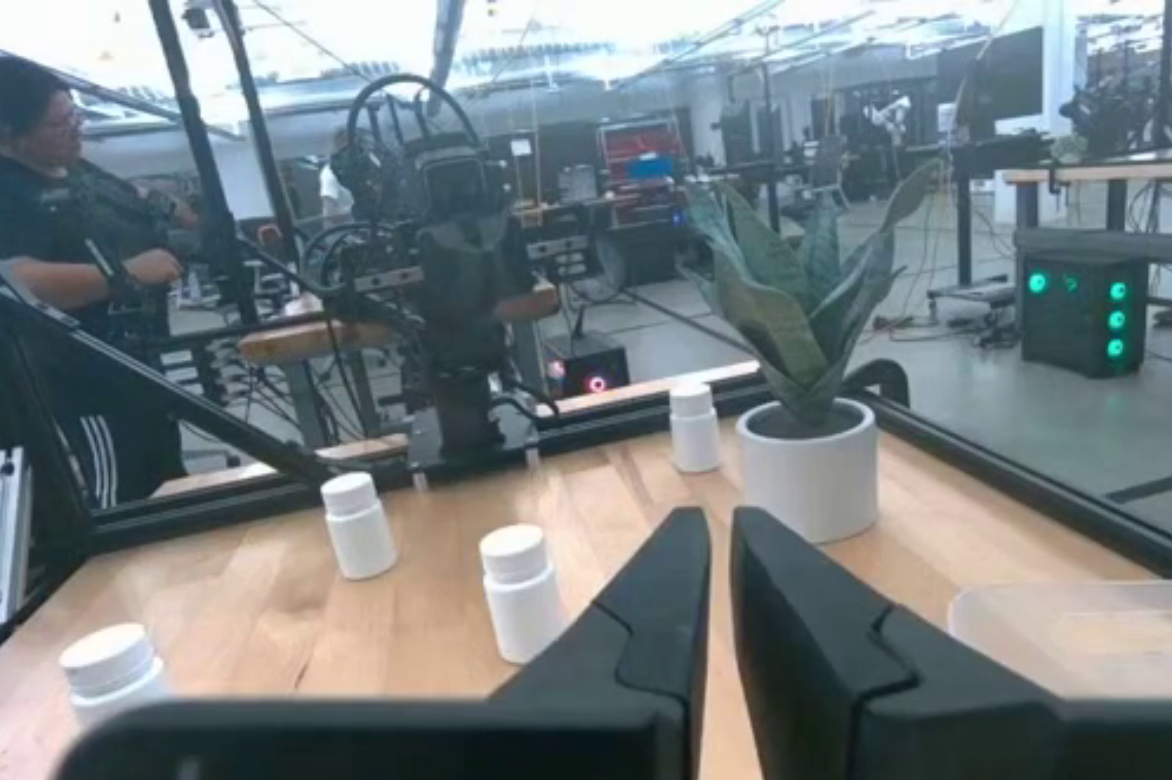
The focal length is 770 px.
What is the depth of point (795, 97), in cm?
455.9
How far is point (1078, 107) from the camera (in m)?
3.519
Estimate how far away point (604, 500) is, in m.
0.628
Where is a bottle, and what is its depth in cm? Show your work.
Pixel: (357, 517)
Endpoints: (342, 474), (373, 576)
Size in the image = sqrt((373 - 342)^2 + (576 - 474)^2) = 107 px
Actual size: about 7.7 cm
Distance = focal length * actual size / size in the image = 770 * 7.7 / 107 = 55.4 cm
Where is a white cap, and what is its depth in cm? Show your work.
Pixel: (515, 552)
Endpoints: (485, 561), (544, 546)
Size in the image = sqrt((544 - 485)^2 + (561 - 546)^2) = 61 px
Actual size: about 3.3 cm
Distance = focal length * actual size / size in the image = 770 * 3.3 / 61 = 41.7 cm
